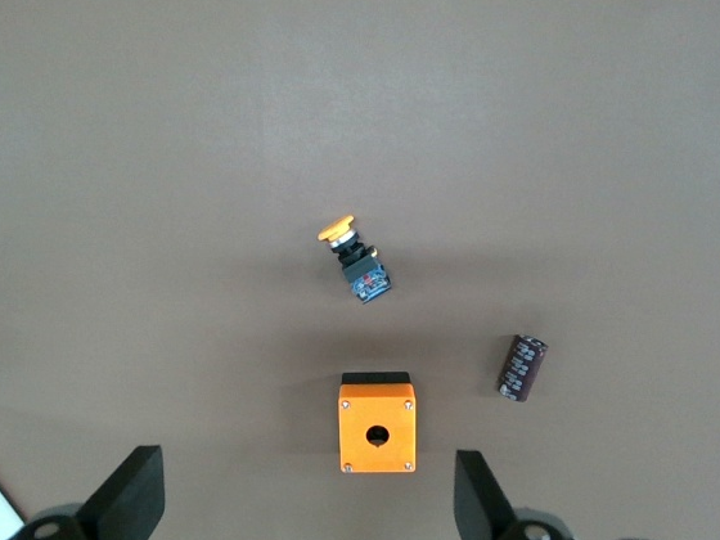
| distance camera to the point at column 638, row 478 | 0.54 m |
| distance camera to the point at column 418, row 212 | 0.48 m |
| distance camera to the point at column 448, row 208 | 0.48 m |
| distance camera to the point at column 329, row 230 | 0.46 m |
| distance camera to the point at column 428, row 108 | 0.47 m |
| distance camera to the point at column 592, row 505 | 0.55 m |
